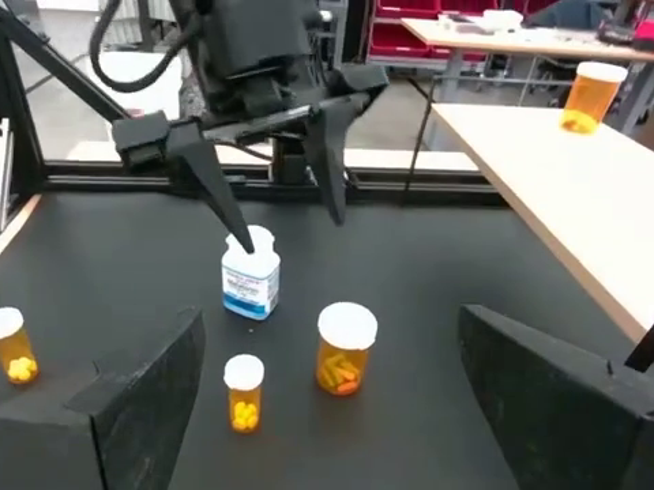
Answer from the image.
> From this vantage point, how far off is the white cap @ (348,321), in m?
0.346 m
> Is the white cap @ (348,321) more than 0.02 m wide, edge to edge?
yes
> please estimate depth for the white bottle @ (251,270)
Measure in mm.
398 mm
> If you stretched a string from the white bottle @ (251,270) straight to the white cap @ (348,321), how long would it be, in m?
0.103 m
